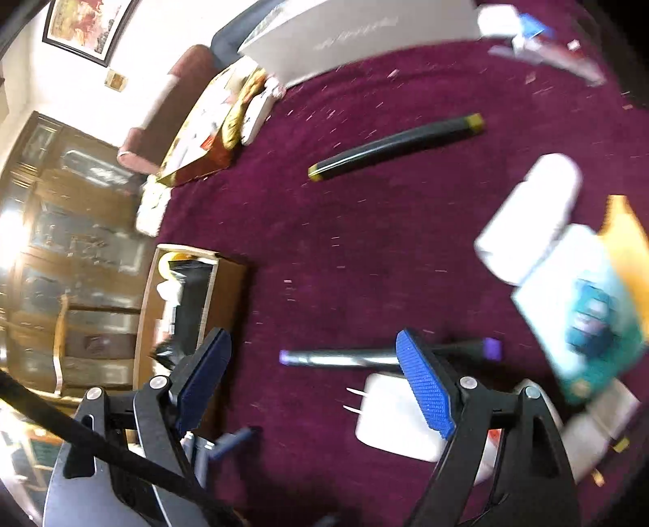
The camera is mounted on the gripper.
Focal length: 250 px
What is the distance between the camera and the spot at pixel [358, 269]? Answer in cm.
17.3
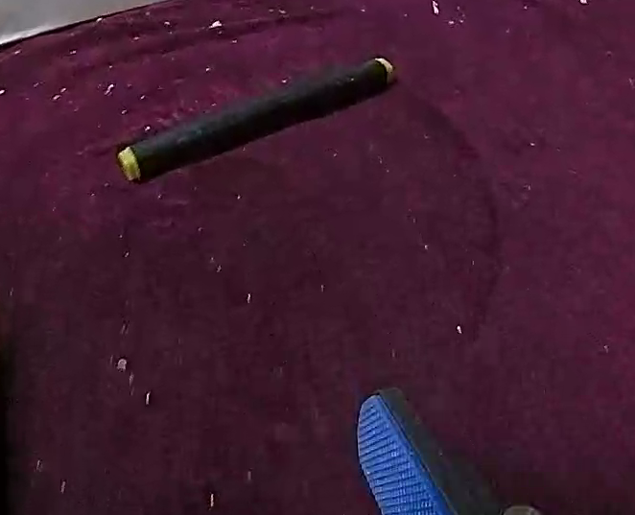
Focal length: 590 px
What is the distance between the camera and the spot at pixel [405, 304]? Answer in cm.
21.7
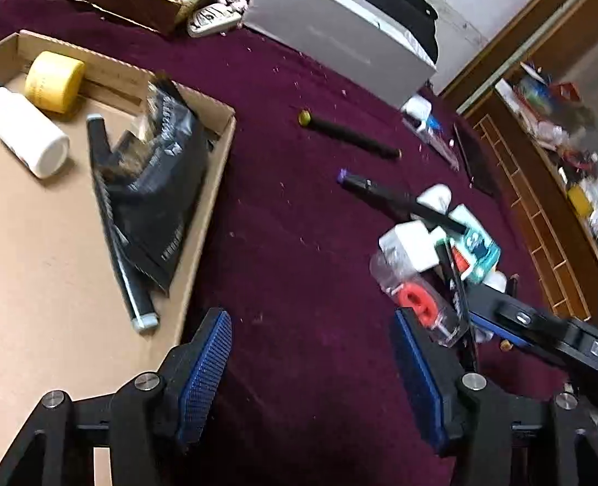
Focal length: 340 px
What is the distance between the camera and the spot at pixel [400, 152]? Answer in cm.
39.6
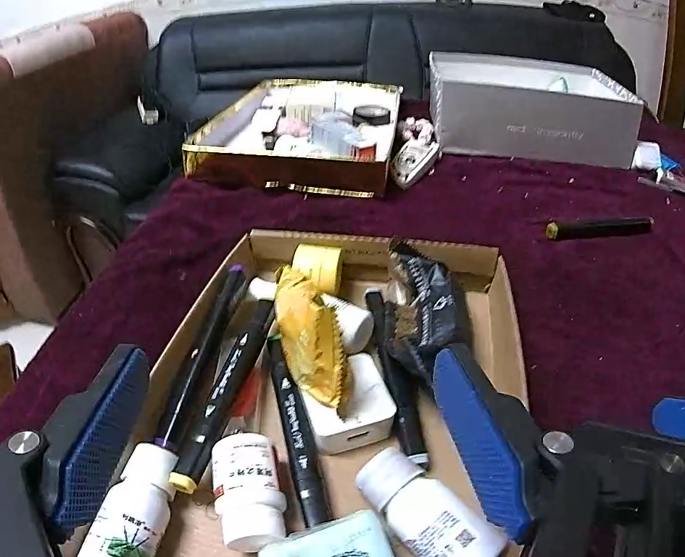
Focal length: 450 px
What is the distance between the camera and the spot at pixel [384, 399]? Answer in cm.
23.6
